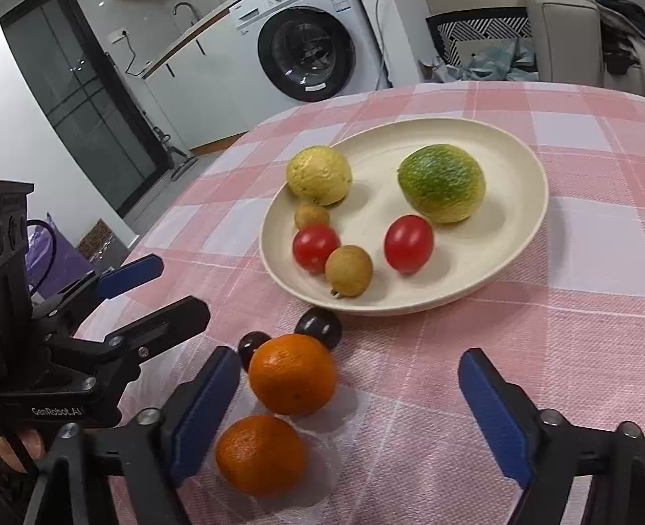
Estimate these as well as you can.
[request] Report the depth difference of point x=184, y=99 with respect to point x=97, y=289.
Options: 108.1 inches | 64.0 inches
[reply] 64.0 inches
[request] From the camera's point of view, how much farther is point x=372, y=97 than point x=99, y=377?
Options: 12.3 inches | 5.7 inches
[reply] 12.3 inches
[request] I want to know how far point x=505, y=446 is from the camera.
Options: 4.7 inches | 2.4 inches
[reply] 2.4 inches
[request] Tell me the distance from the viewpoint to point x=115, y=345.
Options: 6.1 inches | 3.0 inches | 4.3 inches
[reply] 4.3 inches
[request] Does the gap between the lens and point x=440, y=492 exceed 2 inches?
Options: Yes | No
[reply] Yes
